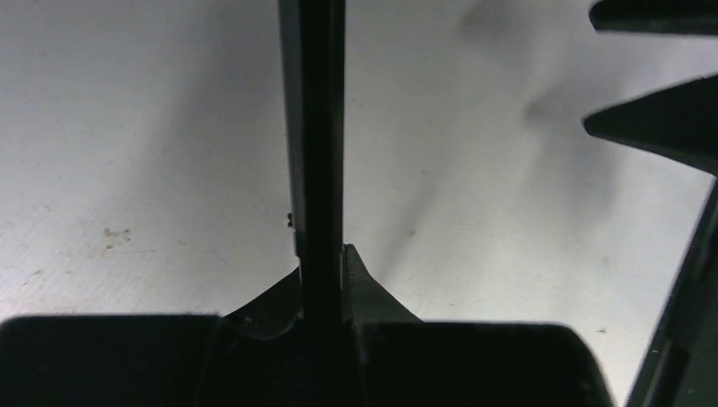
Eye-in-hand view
- From this vantage point, how far off is the point at 171,113, in mm?
- 246 millimeters
- From this vantage point, how far off is the point at 706,356, in mm?
- 287 millimeters
- From this vantage point, how far off is the point at 87,30, in mm?
- 246 millimeters
